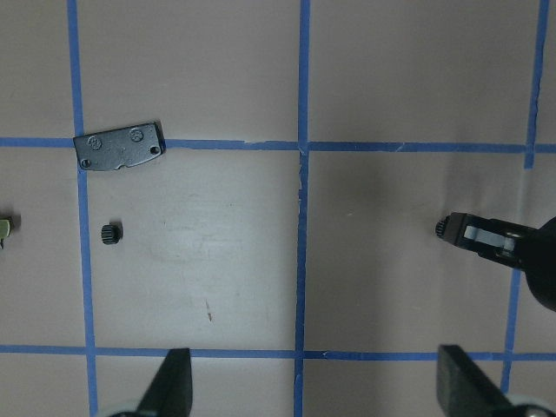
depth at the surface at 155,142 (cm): 42.1
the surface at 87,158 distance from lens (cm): 42.5
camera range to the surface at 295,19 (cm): 41.2
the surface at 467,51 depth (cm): 41.5
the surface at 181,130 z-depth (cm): 42.9
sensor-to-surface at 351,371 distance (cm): 46.8
